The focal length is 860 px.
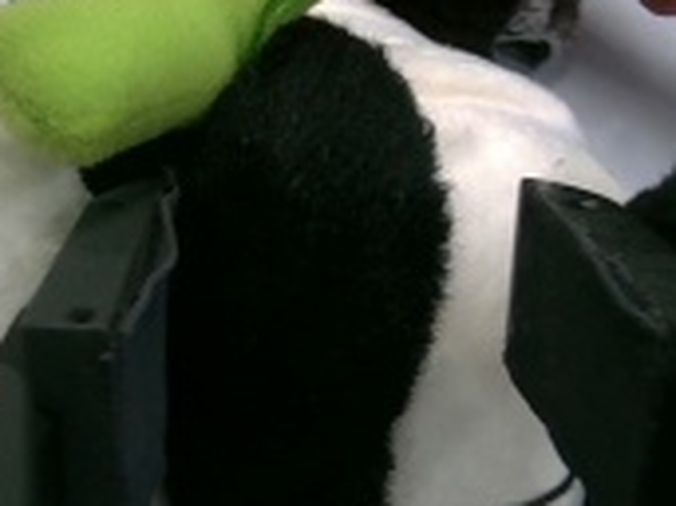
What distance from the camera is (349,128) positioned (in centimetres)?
11.9

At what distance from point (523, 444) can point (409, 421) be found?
0.015m

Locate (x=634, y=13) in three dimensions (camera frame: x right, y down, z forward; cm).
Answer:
(13.4, -10.9, 39.5)

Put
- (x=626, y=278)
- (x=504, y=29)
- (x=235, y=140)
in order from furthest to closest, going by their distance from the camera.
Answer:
(x=504, y=29) > (x=235, y=140) > (x=626, y=278)

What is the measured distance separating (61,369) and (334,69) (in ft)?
0.229

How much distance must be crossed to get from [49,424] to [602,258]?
0.168 ft

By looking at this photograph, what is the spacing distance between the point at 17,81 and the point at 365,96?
0.177ft

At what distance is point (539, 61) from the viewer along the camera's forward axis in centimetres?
33.4

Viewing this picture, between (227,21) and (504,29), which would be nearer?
(227,21)

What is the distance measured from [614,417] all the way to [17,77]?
0.214 feet

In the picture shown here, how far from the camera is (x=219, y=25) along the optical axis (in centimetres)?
11.8

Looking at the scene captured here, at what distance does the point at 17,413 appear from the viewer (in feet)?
0.212

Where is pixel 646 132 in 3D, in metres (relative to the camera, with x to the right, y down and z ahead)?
(0.121, -0.048, 0.346)

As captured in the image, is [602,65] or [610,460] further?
[602,65]

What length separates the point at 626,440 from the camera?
7.6 cm

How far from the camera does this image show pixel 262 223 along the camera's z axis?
11.5cm

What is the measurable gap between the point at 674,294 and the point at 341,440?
2.33 inches

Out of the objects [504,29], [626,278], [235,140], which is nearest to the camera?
[626,278]

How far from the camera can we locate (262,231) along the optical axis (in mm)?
115

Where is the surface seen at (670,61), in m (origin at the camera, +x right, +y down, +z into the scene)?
(0.145, -0.085, 0.385)

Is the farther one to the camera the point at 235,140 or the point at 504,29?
the point at 504,29

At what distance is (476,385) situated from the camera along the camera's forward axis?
0.109m

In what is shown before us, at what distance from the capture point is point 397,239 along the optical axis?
0.343 feet
